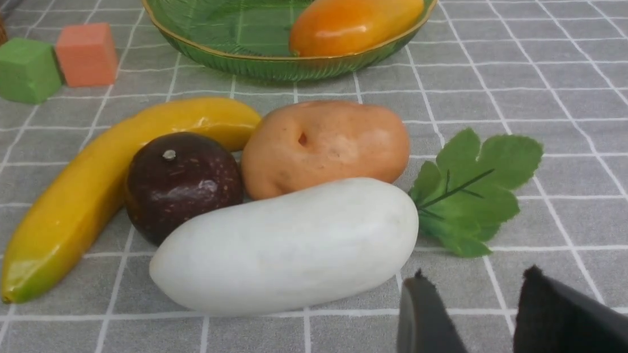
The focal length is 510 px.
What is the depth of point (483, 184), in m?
0.250
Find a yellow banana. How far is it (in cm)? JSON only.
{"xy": [64, 222], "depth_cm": 26.2}
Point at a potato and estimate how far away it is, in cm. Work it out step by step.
Location: (321, 141)
Edge pixels: (242, 155), (408, 134)
Size in the image = sqrt((408 - 242)**2 + (155 - 134)**2) = 167 px
Real size ~ 9.0 cm
Depth = focal length * real size / size in the image = 510 * 9.0 / 167 = 27.5 cm
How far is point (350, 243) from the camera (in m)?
0.221
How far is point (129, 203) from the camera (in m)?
0.261
